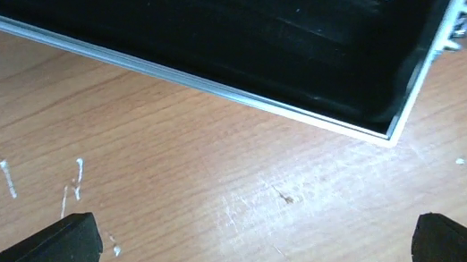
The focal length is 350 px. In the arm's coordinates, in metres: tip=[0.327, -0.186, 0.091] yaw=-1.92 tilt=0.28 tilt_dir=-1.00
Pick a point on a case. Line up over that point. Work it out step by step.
Case: pixel (239, 93)
Where the gripper would land: (229, 148)
Gap right in the image ≈ 0.001 m
Gap up in the image ≈ 0.031 m
Image right, in the arm's axes = (cos(yaw), sin(yaw)) = (cos(-1.92), sin(-1.92)) = (-0.342, -0.940)
Image up, in the arm's axes = (-sin(yaw), cos(yaw)) = (0.940, -0.342)
Move = gap right × image right + gap up × image up = 0.001 × (-0.342, -0.940) + 0.031 × (0.940, -0.342) = (0.029, -0.012) m
New position = tip + move = (0.327, -0.186) + (0.029, -0.012) = (0.356, -0.198) m
Distance to move = √(0.029² + (-0.012)²) = 0.031 m
Lined up before moving (within 0.02 m)? 0.031 ≥ 0.02, so no
